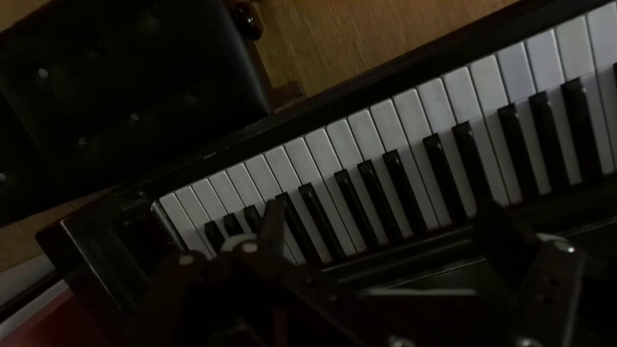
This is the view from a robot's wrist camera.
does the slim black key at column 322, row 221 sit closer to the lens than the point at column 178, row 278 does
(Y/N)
N
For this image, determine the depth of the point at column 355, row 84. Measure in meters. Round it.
0.37 meters
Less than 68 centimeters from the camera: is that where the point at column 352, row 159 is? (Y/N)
Y
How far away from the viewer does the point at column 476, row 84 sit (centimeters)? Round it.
32 centimeters
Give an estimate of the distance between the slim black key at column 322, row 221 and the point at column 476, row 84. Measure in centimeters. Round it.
20 centimeters
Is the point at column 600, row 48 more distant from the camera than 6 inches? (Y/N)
Y
